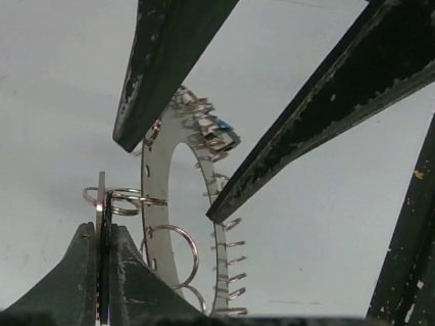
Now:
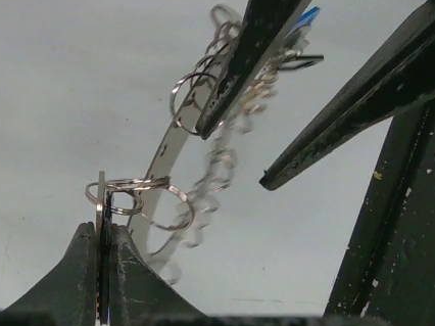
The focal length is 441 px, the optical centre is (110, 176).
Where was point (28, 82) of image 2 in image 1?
[68, 89]
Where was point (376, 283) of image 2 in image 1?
[421, 284]
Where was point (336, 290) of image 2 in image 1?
[378, 294]
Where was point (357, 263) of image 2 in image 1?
[400, 265]
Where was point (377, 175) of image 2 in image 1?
[418, 174]
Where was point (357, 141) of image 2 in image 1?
[395, 137]
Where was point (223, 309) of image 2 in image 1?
[253, 310]
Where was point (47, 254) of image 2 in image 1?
hidden
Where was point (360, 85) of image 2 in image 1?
moved
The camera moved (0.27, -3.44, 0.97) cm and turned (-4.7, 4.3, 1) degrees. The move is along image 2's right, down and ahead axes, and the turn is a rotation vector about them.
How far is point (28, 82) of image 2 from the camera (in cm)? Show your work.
Match in image 1: (68, 89)
Lens distortion: small
With the camera's turn undone = (68, 89) rotated by (4.7, -4.3, -1) degrees = (31, 51)
Parallax in y = 51 - 82 = -31 px
Pixels from centre = 51 - 176 = -125 px
Depth = (focal length * move down - pixels from centre * move ahead) / parallax = (441 * (-3.44) - (-125) * 0.97) / (-31) = (-1517.04 - (-121.25)) / (-31) = -1395.79 / (-31) = 45.0 cm
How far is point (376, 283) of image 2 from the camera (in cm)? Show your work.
Match in image 1: (421, 284)
Lens distortion: small
With the camera's turn undone = (421, 284) rotated by (4.7, -4.3, -1) degrees = (371, 237)
Parallax in y = 237 - 283 = -46 px
Pixels from centre = 237 - 176 = 61 px
Depth = (focal length * move down - pixels from centre * move ahead) / parallax = (441 * (-3.44) - 61 * 0.97) / (-46) = (-1517.04 - 59.17) / (-46) = -1576.21 / (-46) = 34.3 cm
